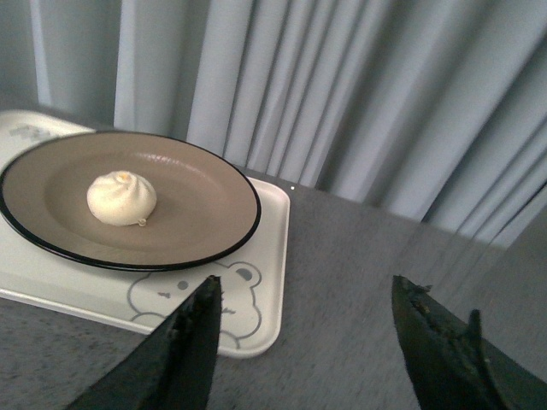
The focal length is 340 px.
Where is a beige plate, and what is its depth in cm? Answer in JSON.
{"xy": [197, 213], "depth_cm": 36.8}
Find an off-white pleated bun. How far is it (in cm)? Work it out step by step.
Pixel: (121, 196)
Endpoints: (120, 226), (122, 171)
Size in the image = √((122 - 120)² + (226 - 171)²) = 55 px
Real size ≈ 5.0 cm
Distance from the camera = focal length · real size / size in the image = 340 · 5.0 / 55 = 30.9 cm
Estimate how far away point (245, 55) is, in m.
0.427
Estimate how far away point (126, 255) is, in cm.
27.4
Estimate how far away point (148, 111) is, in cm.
48.9
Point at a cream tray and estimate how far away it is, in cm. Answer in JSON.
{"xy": [265, 256], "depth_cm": 36.5}
